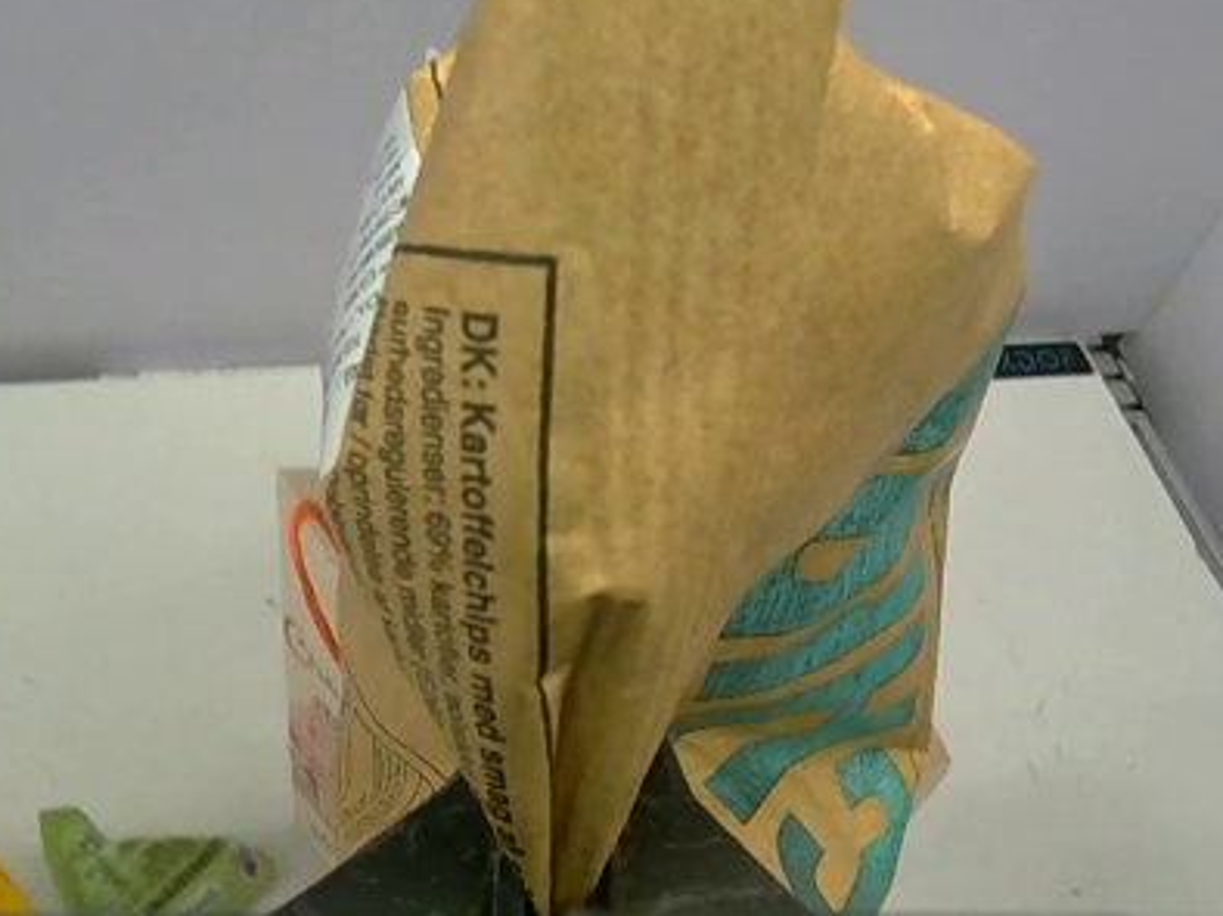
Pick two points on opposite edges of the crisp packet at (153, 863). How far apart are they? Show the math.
Physical size ≈ 9.8 cm
Edge pixels: (49, 860), (276, 868)
Size in pixels = sqrt((276 - 49)^2 + (868 - 860)^2) = 227 px
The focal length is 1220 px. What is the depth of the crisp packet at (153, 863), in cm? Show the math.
Distance = focal length * physical size / size in pixels = 1220 * 9.8 / 227 = 52.7 cm
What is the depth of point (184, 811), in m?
0.589
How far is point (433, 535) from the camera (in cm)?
7.7
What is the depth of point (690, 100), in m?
0.066
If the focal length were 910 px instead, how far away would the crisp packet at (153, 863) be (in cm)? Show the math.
Distance = focal length * physical size / size in pixels = 910 * 9.8 / 227 = 39.3 cm
